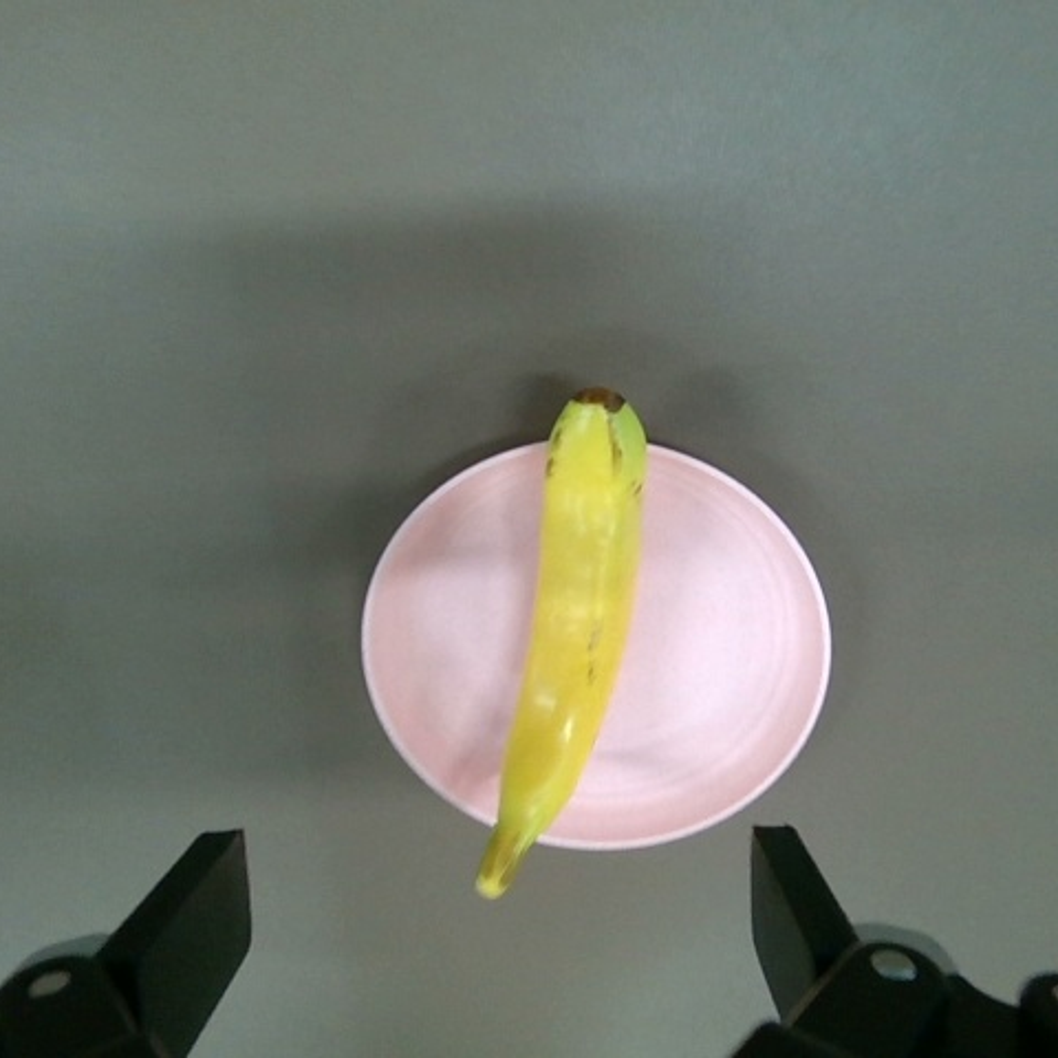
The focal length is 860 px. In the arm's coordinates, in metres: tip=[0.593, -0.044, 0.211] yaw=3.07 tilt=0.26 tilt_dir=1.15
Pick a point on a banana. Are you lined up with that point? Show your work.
Banana: at (580, 620)
Going straight down, the gripper lands at: (559, 550)
Offset right in the picture ≈ 0.007 m
Offset up in the picture ≈ -0.028 m
Picture right, in the arm's axes = (cos(yaw), sin(yaw)) = (cos(3.07), sin(3.07)) = (-0.997, 0.072)
Picture up, in the arm's axes = (-sin(yaw), cos(yaw)) = (-0.072, -0.997)
Move = offset right * picture right + offset up * picture up = 0.007 * (-0.997, 0.072) + (-0.028) * (-0.072, -0.997) = (-0.005, 0.028) m
Goal = tip + move = (0.593, -0.044) + (-0.005, 0.028) = (0.588, -0.016) m
Distance to move = sqrt((-0.005)^2 + 0.028^2) = 0.028 m
Lined up (within 0.02 m)? 0.028 >= 0.02, so no
